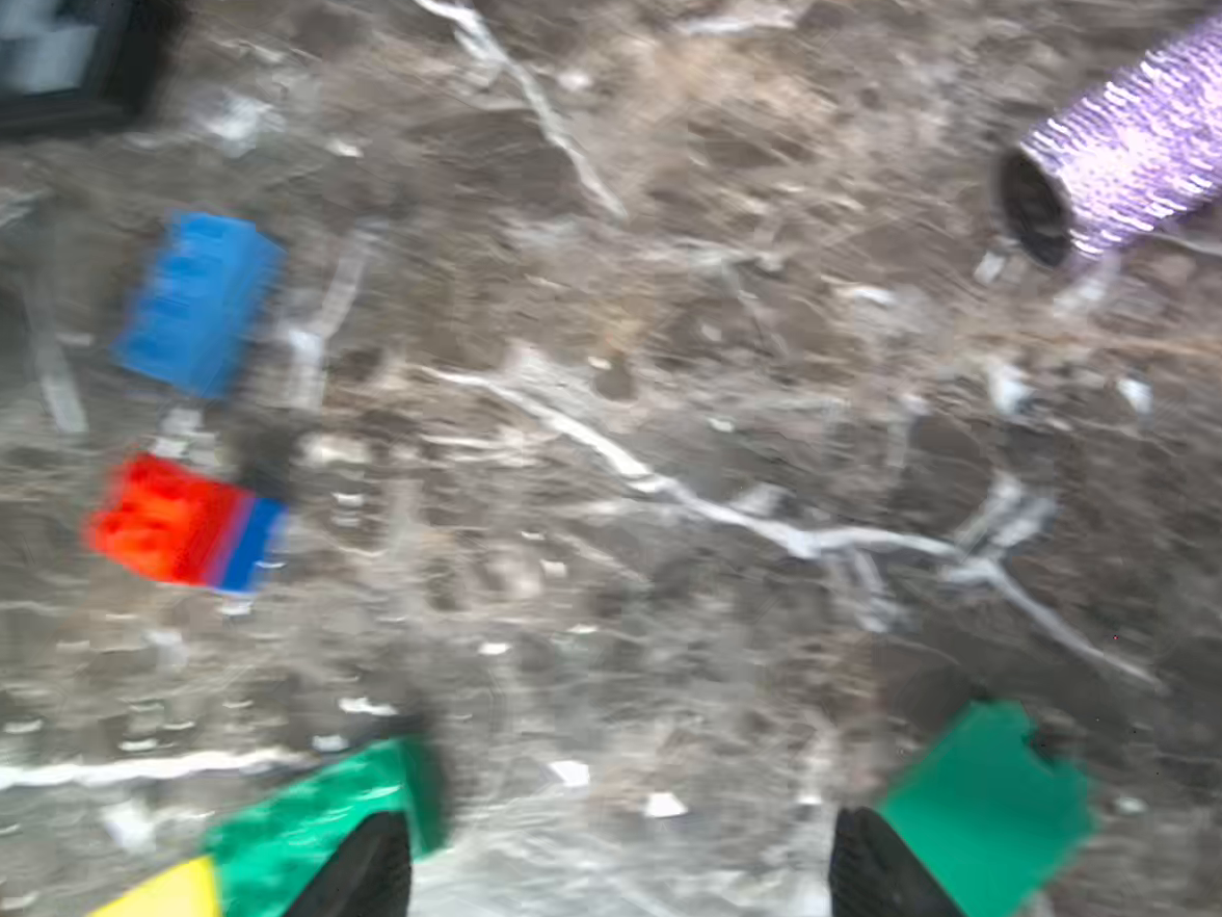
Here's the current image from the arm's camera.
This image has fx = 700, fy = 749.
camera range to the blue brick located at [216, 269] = 26.8 centimetres
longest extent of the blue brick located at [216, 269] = 6.3 centimetres
